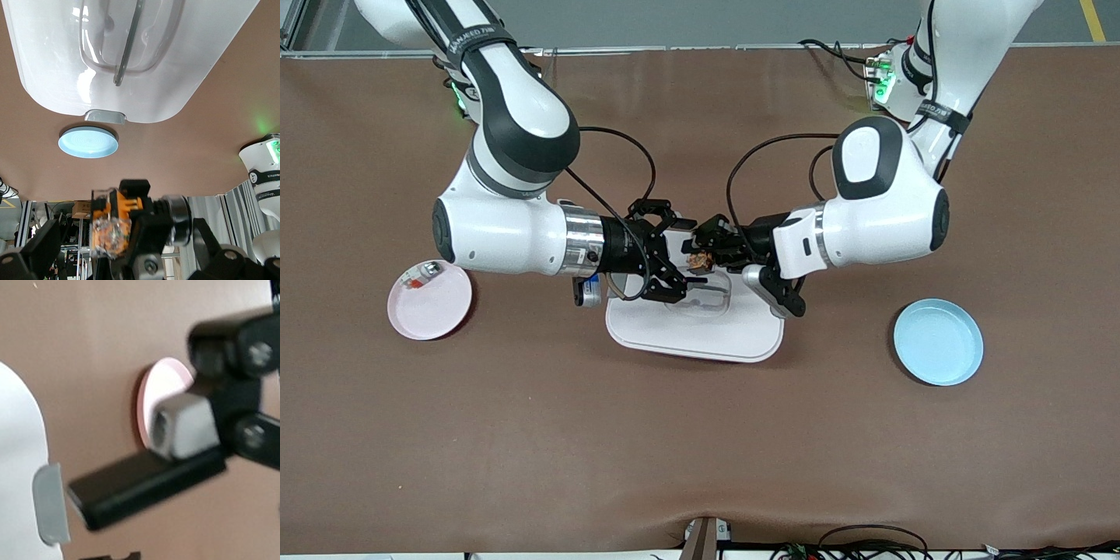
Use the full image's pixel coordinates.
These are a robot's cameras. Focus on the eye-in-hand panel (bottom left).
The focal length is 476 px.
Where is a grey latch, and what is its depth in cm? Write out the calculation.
Position in the image: (48, 504)
Opposite edges: (44, 465), (55, 544)
Apparent size = sqrt((55 - 44)**2 + (544 - 465)**2) = 80 px
Actual size ~ 6.2 cm
Distance from the camera = focal length * actual size / apparent size = 476 * 6.2 / 80 = 36.9 cm
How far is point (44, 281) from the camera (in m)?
0.567
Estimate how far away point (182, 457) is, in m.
0.119
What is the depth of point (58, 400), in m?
0.589
